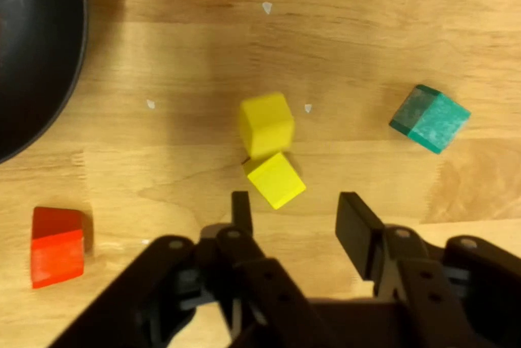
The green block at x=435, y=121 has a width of 40 mm.
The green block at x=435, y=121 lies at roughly 250 mm from the camera.
